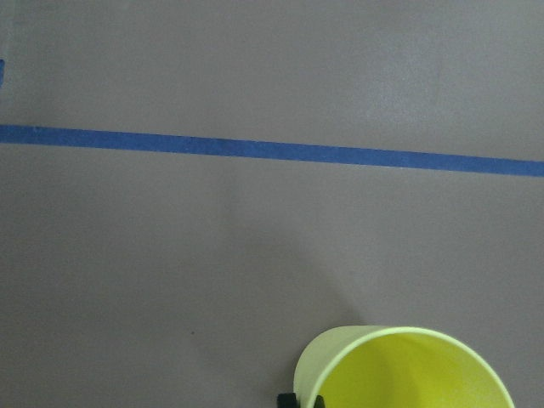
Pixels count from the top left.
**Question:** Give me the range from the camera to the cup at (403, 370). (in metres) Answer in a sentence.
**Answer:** Seen from the camera, the cup at (403, 370) lies at a depth of 0.209 metres.

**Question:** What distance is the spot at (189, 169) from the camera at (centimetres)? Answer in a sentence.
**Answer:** From the lens, the spot at (189, 169) is about 22.1 centimetres away.

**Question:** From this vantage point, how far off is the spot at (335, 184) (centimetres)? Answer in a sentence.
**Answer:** The distance between the lens and the spot at (335, 184) is 23.0 centimetres.

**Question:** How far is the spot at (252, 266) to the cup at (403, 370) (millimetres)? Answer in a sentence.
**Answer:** The estimated distance from the cup at (403, 370) to the spot at (252, 266) is 97 millimetres.

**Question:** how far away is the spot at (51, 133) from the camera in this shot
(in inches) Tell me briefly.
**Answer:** The spot at (51, 133) sits 8.5 inches from the camera.

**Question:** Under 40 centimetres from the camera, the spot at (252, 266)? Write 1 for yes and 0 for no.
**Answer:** 1

